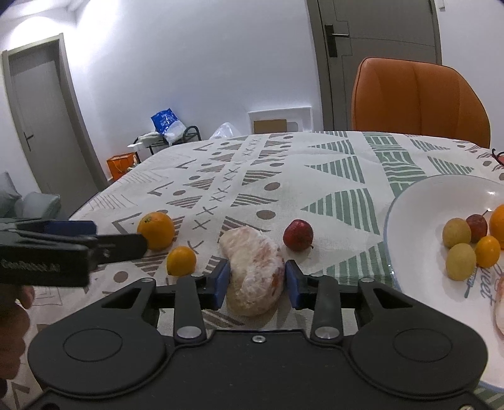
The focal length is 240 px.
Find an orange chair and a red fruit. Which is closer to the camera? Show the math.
Orange chair: at (419, 98), depth ≈ 52.0 cm
Red fruit: at (298, 235), depth ≈ 18.0 cm
Compare the depths: 18.0 < 52.0
Answer: red fruit
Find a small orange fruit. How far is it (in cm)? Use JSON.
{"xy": [181, 260], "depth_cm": 17.9}
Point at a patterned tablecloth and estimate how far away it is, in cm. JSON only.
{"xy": [331, 177], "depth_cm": 26.6}
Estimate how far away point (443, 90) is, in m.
0.47
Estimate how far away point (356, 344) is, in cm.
4.9
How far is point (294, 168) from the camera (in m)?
0.29
